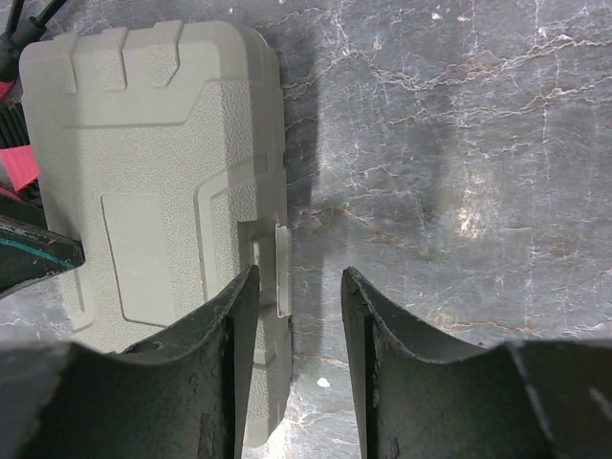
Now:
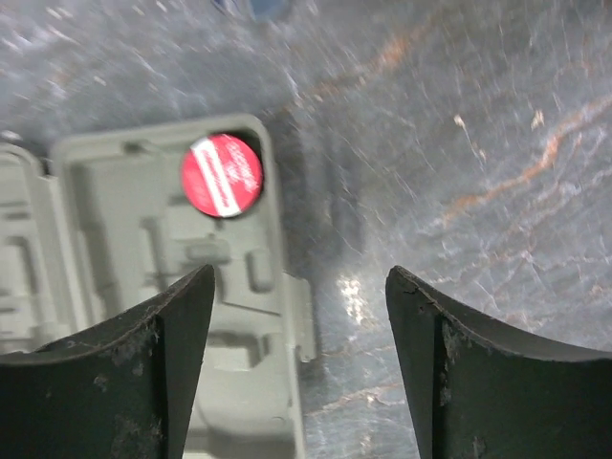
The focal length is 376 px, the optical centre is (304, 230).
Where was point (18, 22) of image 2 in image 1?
out of view
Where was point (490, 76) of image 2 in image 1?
out of view
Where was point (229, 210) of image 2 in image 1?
moved
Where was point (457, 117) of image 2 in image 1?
out of view
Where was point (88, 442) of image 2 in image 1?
on the gripper
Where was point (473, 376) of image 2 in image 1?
on the gripper
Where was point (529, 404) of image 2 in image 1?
on the gripper
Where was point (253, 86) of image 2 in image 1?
out of view
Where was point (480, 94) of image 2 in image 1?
out of view
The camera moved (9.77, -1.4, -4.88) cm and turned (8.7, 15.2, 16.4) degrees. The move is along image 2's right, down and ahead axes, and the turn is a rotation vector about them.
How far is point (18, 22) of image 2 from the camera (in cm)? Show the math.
Same point in image 1: out of view, so can't triangulate
Estimated depth ≈ 21.1 cm
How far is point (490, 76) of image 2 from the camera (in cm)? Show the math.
Same point in image 1: out of view, so can't triangulate
Estimated depth ≈ 22.0 cm
